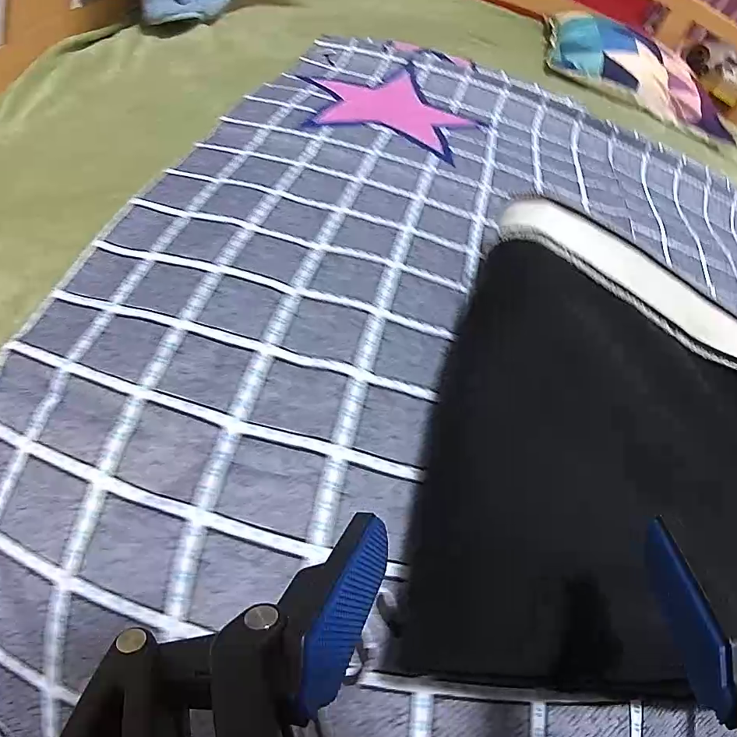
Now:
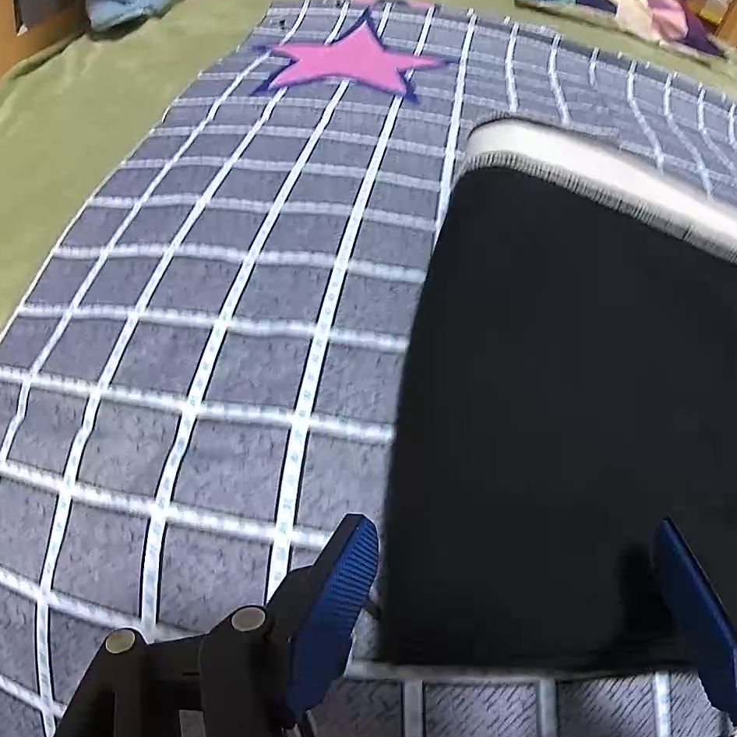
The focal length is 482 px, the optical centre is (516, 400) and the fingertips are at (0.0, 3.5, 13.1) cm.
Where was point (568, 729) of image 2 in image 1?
out of view
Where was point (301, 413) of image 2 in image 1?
[339, 446]
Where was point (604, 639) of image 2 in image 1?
[593, 665]
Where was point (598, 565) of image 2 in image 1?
[595, 606]
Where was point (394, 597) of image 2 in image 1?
[411, 615]
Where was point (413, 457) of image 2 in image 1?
[438, 495]
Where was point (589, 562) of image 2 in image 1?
[588, 603]
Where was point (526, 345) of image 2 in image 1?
[546, 412]
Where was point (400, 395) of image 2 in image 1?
[429, 442]
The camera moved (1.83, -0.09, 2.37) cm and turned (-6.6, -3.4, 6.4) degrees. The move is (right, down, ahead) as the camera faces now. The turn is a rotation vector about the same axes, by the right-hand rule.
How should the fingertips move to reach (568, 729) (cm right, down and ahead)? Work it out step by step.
Match in image 1: out of view, so can't triangulate
Depth ~ 12.7 cm
Right of the camera ~ 1.7 cm
Down from the camera ~ 10.5 cm
Offset = (right, down, depth) - fingertips = (1.7, 10.5, 12.7) - (0.0, 3.5, 13.1) = (1.7, 7.0, -0.4) cm
Between the fingers? no
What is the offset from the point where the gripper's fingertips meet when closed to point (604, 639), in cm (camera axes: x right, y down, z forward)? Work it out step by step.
Match in image 1: (593, 665)
Lens distortion: too large to triangulate
Depth ~ 12.6 cm
Right of the camera ~ 2.6 cm
Down from the camera ~ 7.0 cm
Offset = (right, down, depth) - fingertips = (2.6, 7.0, 12.6) - (0.0, 3.5, 13.1) = (2.6, 3.5, -0.5) cm
Between the fingers? no
